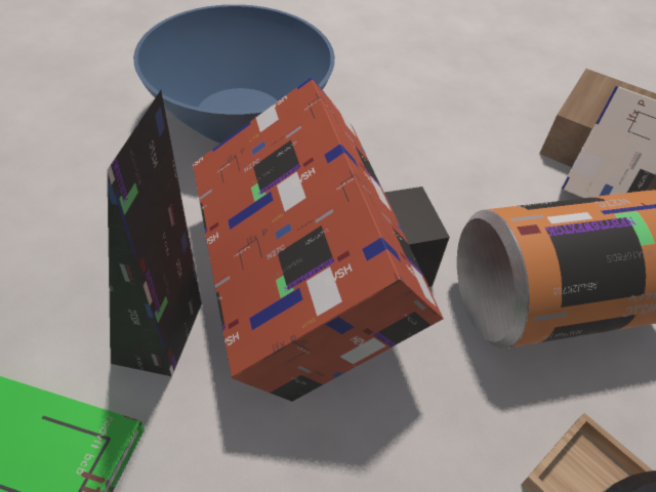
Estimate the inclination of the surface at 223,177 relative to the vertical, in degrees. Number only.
54
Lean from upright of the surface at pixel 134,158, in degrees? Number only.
0
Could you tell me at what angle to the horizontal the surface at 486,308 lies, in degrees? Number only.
90
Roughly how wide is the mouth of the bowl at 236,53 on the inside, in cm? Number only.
13.2
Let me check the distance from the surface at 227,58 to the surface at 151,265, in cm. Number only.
26.3
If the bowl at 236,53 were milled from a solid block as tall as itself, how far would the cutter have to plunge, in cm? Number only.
5.2
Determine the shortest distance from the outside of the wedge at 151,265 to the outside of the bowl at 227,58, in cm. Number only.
10.3
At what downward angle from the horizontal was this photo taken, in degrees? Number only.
50
